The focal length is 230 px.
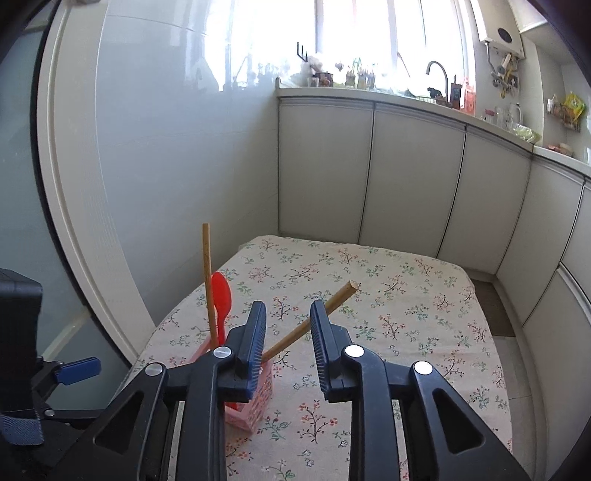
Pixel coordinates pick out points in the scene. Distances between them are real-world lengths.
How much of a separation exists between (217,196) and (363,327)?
20.46 inches

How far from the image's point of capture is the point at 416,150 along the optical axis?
2.577 feet

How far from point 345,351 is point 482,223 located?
1.120 meters

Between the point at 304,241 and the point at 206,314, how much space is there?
12.56 inches

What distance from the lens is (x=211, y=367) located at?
6.7 cm

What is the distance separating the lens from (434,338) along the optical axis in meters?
0.331

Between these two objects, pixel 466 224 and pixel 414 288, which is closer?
pixel 414 288

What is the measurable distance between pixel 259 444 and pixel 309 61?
1650mm

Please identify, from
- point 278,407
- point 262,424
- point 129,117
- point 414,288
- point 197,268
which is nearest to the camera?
point 262,424

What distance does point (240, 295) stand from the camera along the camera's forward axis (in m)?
0.422

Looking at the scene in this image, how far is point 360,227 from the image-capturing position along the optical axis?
1.017 m

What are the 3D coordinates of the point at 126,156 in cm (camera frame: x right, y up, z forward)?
(-31.1, 16.1, 32.0)

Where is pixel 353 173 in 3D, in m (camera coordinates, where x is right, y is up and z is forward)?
(0.246, 0.281, 0.920)

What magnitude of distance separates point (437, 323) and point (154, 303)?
612mm

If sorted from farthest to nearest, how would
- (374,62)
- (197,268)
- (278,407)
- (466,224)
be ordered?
(374,62)
(466,224)
(197,268)
(278,407)

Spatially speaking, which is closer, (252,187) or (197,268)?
(197,268)

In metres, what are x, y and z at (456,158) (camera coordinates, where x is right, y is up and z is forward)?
(0.665, 0.346, 0.733)

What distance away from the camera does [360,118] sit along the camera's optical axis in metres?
0.803

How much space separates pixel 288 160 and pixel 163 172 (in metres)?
0.652

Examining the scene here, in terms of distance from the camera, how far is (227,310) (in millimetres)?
220

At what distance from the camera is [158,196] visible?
1.393 ft

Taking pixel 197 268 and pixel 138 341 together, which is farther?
pixel 197 268

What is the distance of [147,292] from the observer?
1.394ft
